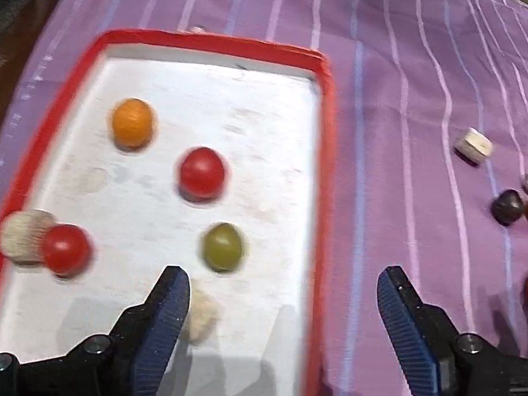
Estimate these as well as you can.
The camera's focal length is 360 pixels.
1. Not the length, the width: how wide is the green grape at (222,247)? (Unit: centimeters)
It measures about 2.3 centimeters.
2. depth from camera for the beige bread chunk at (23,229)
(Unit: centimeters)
It's roughly 17.1 centimeters from the lens.
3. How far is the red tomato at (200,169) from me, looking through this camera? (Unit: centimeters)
I'd say 21.2 centimeters.
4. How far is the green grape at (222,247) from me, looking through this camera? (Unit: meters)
0.195 meters, roughly.
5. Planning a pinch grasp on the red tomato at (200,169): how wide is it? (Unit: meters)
About 0.029 meters.
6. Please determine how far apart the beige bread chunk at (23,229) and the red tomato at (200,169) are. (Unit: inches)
Roughly 4.7 inches.
